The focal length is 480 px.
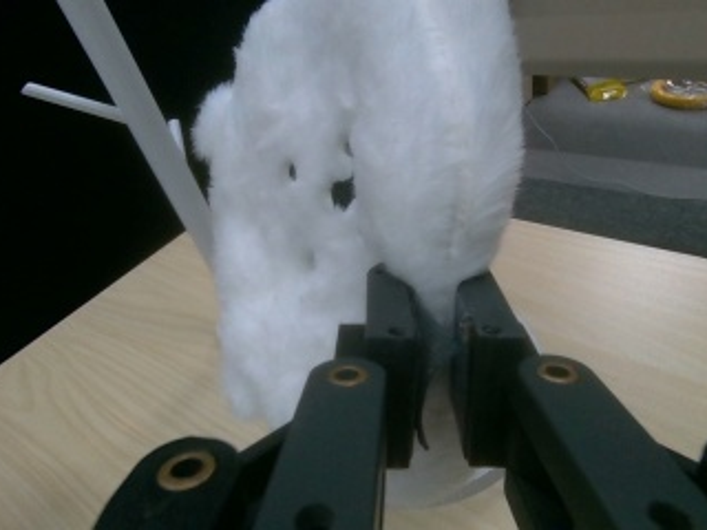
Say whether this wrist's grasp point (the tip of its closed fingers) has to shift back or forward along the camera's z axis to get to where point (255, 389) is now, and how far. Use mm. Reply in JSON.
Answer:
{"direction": "forward", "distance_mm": 32}

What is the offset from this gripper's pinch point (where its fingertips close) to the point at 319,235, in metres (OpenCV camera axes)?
(-0.023, -0.014, 0.004)

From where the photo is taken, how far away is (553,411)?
6.0 centimetres

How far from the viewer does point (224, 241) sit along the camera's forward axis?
0.545ft

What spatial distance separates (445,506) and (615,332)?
6.63 inches

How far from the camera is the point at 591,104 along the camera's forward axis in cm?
191.6

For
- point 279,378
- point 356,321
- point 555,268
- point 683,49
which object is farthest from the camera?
point 683,49

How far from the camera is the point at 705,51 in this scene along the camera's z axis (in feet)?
3.97

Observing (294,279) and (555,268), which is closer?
(294,279)

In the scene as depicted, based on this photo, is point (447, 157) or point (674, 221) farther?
point (674, 221)

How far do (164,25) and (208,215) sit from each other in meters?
0.50

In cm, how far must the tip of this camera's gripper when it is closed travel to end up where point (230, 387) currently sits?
8.2

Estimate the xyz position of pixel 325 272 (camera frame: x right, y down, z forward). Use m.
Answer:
(-0.006, 0.002, 0.112)

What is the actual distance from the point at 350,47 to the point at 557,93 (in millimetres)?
2282

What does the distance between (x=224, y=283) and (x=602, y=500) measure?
0.456 feet

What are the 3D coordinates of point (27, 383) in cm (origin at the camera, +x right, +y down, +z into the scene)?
(-27.2, 9.9, 41.5)

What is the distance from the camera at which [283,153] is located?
0.13 metres

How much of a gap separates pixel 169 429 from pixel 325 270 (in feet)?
0.95

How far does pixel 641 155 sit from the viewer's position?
1573mm

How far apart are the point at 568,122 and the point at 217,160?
1967 millimetres

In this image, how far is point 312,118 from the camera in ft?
0.36

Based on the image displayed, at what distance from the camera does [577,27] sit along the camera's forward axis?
4.286ft

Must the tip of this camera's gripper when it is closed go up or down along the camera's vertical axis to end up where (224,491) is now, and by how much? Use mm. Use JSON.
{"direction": "down", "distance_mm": 19}

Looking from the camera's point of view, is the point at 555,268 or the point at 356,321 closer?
the point at 356,321

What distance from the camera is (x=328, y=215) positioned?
11.1cm

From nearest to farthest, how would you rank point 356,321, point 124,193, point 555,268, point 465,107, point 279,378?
point 465,107, point 356,321, point 279,378, point 555,268, point 124,193

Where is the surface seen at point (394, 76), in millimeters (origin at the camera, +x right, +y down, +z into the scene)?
(7, -32, 82)
